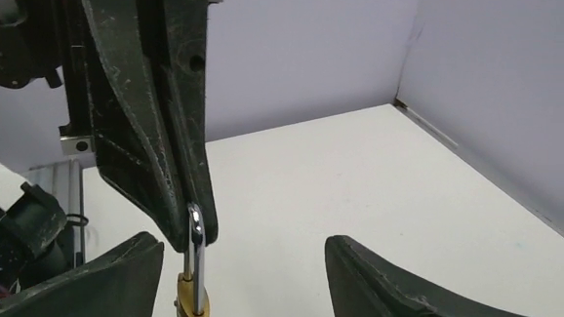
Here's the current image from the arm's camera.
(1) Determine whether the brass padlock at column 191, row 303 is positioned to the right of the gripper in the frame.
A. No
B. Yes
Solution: A. No
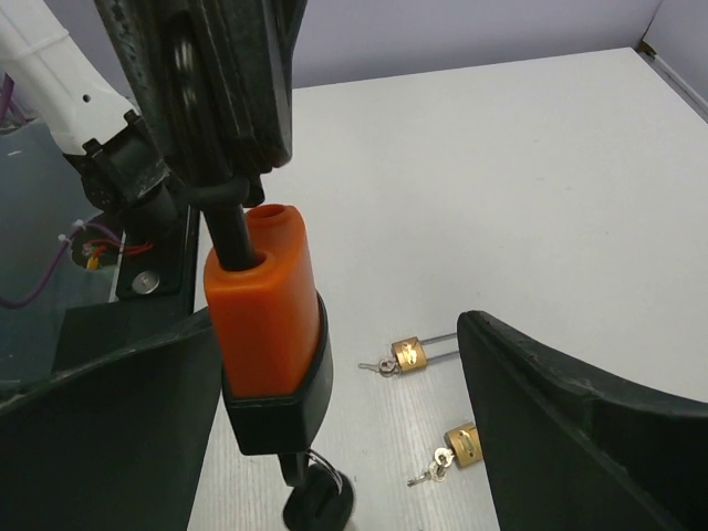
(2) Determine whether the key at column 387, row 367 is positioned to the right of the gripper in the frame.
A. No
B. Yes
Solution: B. Yes
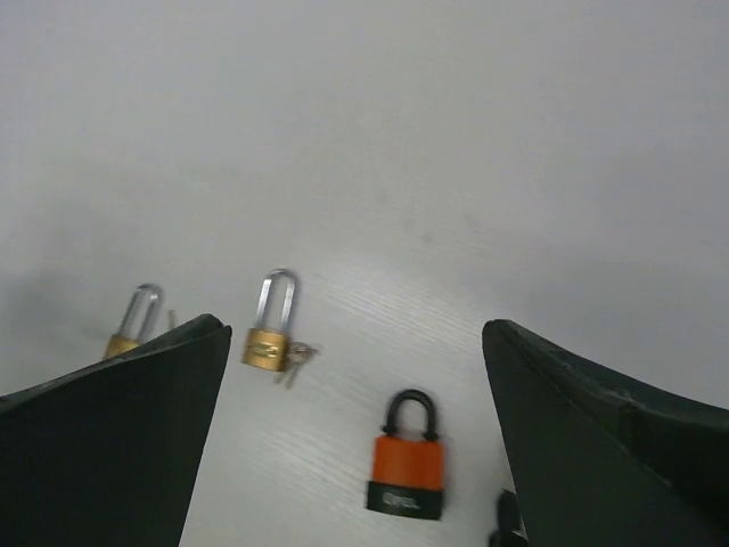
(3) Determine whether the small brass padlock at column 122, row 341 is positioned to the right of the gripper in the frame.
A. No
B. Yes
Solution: A. No
